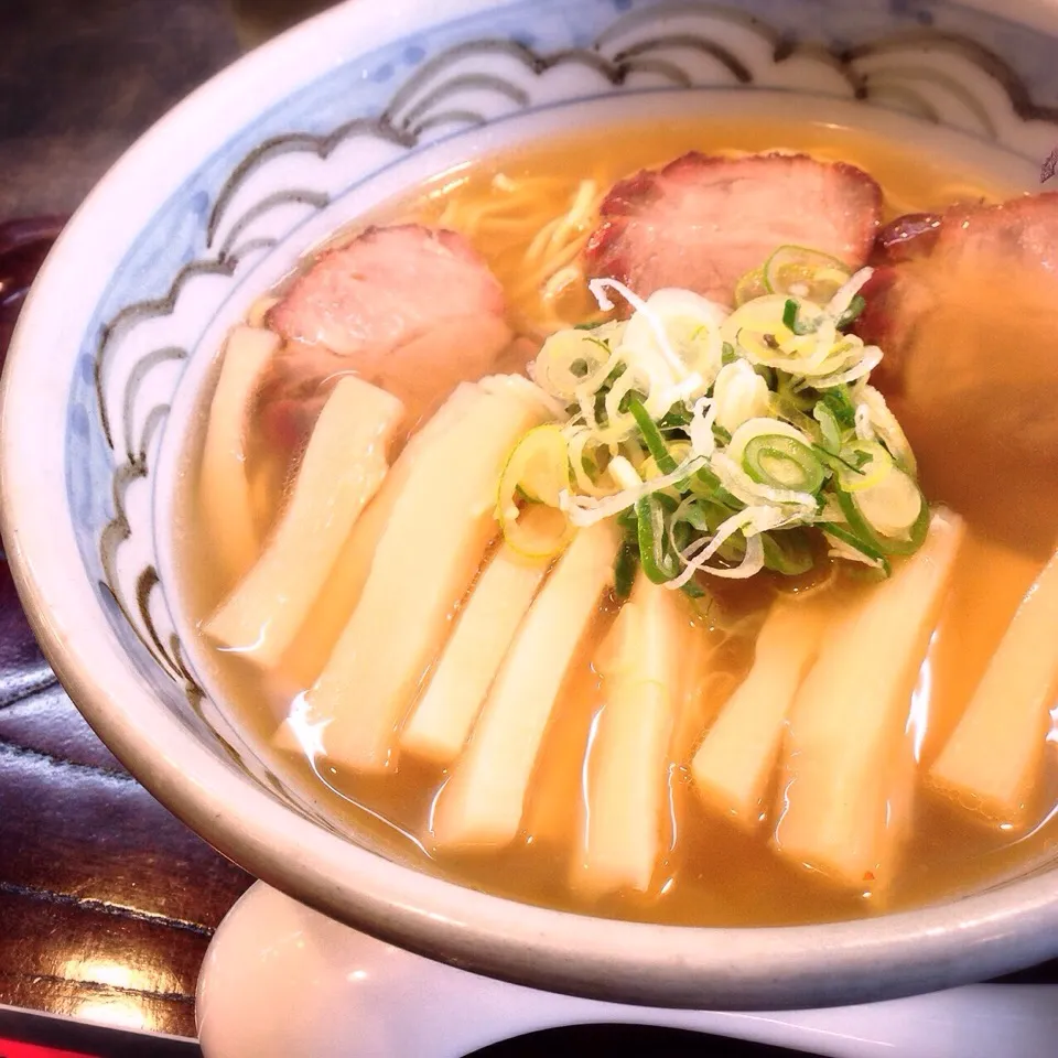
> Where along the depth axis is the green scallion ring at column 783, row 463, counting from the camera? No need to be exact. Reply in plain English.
The distance from the camera to the green scallion ring at column 783, row 463 is 23 centimetres.
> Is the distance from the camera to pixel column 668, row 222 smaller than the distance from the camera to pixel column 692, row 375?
no
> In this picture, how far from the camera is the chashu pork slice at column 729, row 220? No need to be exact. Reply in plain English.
The distance from the camera to the chashu pork slice at column 729, row 220 is 28 centimetres.
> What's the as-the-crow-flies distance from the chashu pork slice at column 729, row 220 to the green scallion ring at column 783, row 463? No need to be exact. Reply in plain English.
The vector from the chashu pork slice at column 729, row 220 to the green scallion ring at column 783, row 463 has a length of 7 centimetres.
